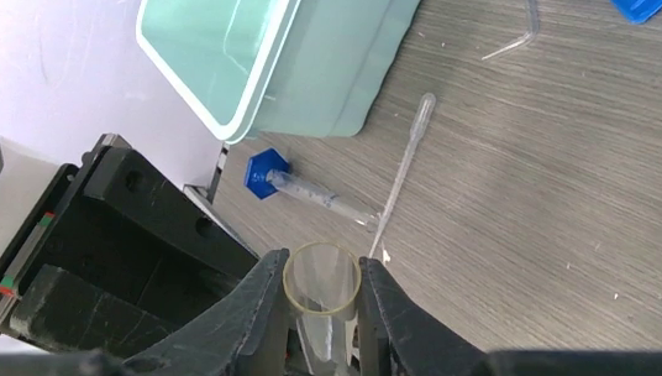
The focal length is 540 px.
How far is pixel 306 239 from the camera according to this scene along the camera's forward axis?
565 mm

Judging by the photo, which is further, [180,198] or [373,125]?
[373,125]

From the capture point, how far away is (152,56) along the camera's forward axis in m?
0.566

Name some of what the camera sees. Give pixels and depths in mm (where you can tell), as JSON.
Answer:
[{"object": "thin clear pipette", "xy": [403, 168]}, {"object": "teal bin", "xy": [215, 6], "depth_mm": 632}, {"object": "blue-capped tube", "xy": [298, 186], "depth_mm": 560}]

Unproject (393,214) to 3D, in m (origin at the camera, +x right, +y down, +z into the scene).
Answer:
(0.055, 0.024, 0.475)

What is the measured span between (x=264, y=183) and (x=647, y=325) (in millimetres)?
383

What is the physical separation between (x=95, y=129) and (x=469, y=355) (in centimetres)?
70.5

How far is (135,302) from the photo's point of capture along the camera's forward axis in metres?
0.205

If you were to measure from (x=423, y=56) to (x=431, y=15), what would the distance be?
0.035 meters

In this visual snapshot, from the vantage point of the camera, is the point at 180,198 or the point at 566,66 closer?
the point at 180,198

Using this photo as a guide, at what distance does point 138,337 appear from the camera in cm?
18.3

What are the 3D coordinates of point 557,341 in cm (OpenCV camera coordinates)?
(15.0, 10.2, 34.9)

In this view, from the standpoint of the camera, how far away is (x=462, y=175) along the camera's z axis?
423 millimetres

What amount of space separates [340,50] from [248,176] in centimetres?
19.2

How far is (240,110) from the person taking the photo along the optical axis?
16.11 inches

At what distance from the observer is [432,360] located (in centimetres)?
7.4

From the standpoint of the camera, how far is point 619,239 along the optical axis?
1.073 feet

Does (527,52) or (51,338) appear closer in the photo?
(51,338)
